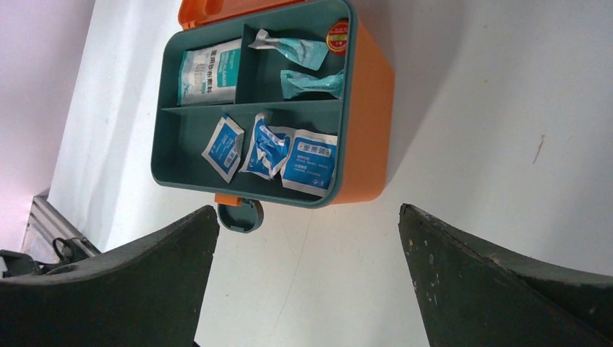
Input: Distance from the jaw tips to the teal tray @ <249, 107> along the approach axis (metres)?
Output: Ignoring sideways offset, the teal tray @ <249, 107> is ahead of the fingertips along the gripper's pointing direction by 0.133 metres.
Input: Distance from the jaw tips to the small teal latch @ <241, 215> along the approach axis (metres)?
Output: Ignoring sideways offset, the small teal latch @ <241, 215> is ahead of the fingertips along the gripper's pointing direction by 0.071 metres.
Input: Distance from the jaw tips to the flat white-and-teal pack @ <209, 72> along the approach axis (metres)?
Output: Ignoring sideways offset, the flat white-and-teal pack @ <209, 72> is ahead of the fingertips along the gripper's pointing direction by 0.188 metres.
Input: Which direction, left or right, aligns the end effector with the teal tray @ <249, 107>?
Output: To grasp the teal tray @ <249, 107>, the jaws have to slide left.
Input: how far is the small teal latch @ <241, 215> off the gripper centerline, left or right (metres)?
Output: Taken left-right from the claw, the small teal latch @ <241, 215> is located 0.062 metres left.
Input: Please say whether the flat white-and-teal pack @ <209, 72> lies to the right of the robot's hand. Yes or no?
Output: No
